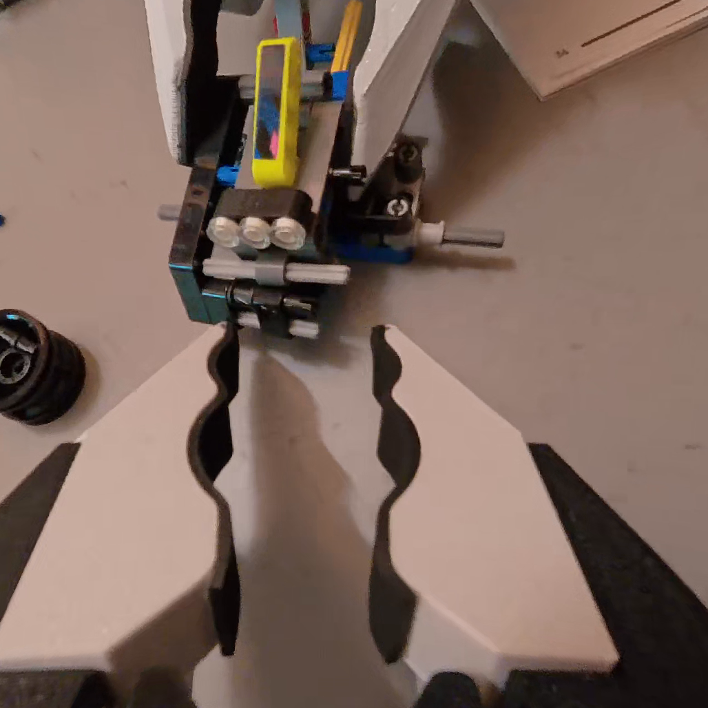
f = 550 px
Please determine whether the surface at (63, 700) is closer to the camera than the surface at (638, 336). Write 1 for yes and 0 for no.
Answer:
1
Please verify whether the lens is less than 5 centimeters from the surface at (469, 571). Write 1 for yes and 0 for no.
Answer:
0
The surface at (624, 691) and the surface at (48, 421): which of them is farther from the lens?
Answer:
The surface at (48, 421).
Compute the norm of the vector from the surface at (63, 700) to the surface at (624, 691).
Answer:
About 6.0 centimeters.
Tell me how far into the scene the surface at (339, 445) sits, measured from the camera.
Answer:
About 15.1 centimeters.
